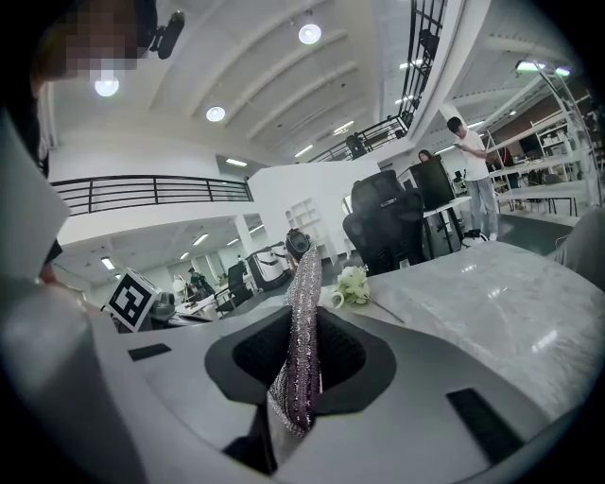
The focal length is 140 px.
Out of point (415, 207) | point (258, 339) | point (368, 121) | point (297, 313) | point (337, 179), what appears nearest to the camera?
point (258, 339)

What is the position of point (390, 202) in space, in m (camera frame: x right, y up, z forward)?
(0.457, 0.184, 0.680)

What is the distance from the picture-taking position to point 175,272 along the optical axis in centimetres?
417.6

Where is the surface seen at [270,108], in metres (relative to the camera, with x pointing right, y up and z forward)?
(-1.103, 4.307, 3.759)

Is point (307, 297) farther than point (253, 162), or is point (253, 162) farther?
point (253, 162)

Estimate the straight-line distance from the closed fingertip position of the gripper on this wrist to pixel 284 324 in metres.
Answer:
0.023

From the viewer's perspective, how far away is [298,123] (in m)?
4.449

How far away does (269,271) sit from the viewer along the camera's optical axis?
12.069ft

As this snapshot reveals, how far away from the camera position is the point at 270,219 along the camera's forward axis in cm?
449.3

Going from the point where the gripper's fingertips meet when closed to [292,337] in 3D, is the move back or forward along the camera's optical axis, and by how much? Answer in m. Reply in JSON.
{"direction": "back", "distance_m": 0.022}

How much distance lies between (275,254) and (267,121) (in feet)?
15.016

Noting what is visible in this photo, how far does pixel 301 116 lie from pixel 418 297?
19.505 feet

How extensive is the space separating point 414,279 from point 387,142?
17.347 feet

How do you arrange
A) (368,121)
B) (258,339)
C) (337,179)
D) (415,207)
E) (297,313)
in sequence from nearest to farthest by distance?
1. (258,339)
2. (297,313)
3. (415,207)
4. (337,179)
5. (368,121)

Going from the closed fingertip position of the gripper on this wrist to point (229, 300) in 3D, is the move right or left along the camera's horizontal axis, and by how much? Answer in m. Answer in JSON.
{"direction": "left", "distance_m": 1.290}

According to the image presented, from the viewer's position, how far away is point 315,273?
116 millimetres

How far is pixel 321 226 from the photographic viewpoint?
386.1 centimetres

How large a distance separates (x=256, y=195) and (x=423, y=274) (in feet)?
16.388

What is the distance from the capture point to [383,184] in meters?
0.685

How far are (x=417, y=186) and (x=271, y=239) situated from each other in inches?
159.18

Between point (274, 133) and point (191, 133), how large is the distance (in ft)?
9.706

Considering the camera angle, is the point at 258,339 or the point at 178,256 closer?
the point at 258,339

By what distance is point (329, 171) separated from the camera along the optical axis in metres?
3.654

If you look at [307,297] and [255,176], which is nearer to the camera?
[307,297]

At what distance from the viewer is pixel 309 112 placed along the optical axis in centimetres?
410.3

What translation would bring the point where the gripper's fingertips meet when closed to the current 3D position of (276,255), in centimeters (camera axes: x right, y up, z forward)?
(-76.3, -45.3, 385.1)

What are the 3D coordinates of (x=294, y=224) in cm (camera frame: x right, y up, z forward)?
(-27.8, 38.4, 416.0)
